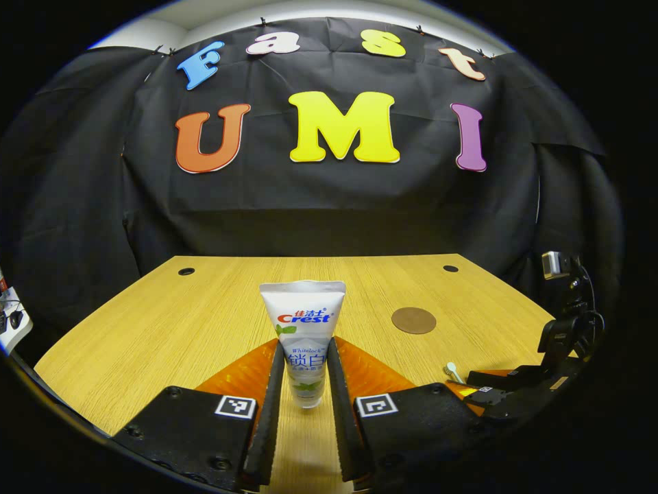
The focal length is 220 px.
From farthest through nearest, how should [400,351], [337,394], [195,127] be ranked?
1. [195,127]
2. [400,351]
3. [337,394]

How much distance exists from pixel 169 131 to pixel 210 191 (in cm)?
35.8

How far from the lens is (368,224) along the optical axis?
691mm

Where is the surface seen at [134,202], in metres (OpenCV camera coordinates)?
(-0.736, -0.206, 0.578)

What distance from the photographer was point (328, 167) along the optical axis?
0.645 meters

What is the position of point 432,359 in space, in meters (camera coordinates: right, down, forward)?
(0.156, 0.183, 0.255)

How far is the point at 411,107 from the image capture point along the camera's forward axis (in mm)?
591

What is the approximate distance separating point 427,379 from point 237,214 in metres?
0.694

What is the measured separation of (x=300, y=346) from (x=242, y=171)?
670mm

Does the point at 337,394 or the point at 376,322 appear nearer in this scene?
the point at 337,394

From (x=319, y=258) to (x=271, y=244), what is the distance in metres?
0.166

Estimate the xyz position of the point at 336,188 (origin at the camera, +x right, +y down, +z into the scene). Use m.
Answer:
(0.025, -0.207, 0.661)

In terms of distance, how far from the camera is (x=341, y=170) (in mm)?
647

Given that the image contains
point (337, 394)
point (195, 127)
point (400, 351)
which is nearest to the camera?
point (337, 394)

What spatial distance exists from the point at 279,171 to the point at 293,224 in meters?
0.198

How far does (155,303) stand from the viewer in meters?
0.345

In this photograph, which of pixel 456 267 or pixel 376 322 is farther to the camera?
pixel 456 267

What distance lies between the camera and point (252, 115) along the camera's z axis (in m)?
0.579

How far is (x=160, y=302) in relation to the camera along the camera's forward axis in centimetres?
35.3

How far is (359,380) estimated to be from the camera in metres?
0.089

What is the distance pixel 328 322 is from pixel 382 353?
214 millimetres

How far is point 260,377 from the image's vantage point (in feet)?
0.290

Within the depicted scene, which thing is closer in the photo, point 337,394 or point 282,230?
point 337,394
